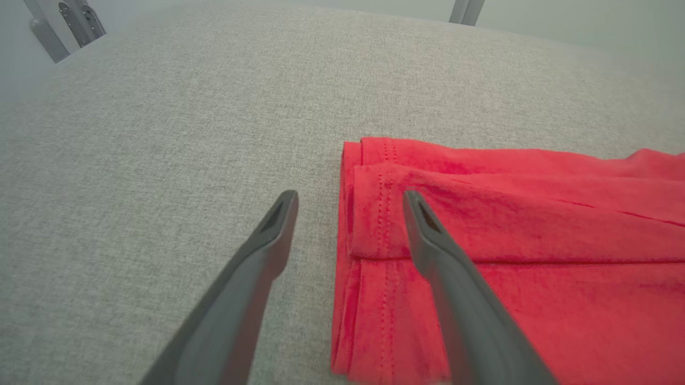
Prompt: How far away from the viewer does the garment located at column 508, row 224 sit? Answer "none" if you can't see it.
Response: roughly 0.117 metres

